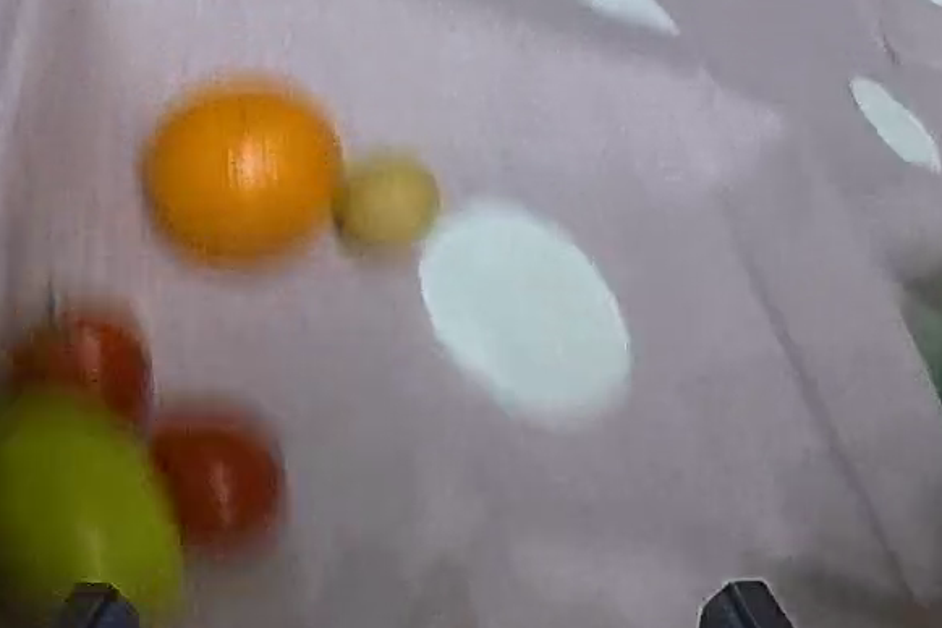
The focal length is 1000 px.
The green fruit located at [63, 483] — depth, in m? Roughly is fine.
Answer:
0.16 m
How far should the jaws open to grab the orange located at [243, 161], in m? Roughly is fine.
Answer:
0.05 m
The green fruit located at [63, 483] is how far from the orange located at [243, 161], in m? Roughly is fine.
Answer:
0.09 m
Which of the orange located at [243, 161] and the small yellow fruit located at [387, 198] is at the greater distance from the camera?
Answer:
the small yellow fruit
